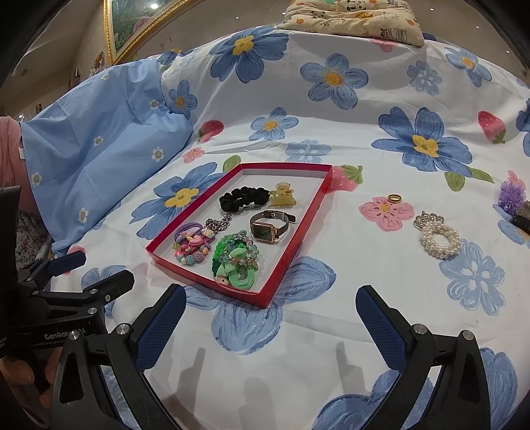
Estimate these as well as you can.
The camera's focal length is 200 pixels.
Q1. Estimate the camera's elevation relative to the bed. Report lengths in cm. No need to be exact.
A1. 16 cm

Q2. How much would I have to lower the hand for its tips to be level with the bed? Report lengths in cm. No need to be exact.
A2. 6 cm

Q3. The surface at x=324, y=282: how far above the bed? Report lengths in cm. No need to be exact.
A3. 0 cm

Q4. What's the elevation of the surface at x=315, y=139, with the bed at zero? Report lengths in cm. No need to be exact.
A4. 5 cm

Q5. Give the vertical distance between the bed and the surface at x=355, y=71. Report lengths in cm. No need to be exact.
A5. 23 cm

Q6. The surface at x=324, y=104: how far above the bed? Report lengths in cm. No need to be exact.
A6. 14 cm

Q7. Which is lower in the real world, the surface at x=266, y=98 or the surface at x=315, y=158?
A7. The surface at x=315, y=158

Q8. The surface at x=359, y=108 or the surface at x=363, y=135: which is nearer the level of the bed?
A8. The surface at x=363, y=135

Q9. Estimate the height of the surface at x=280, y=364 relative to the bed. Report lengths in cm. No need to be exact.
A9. 0 cm

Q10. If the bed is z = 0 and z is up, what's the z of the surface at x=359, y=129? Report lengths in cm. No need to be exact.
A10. 7 cm

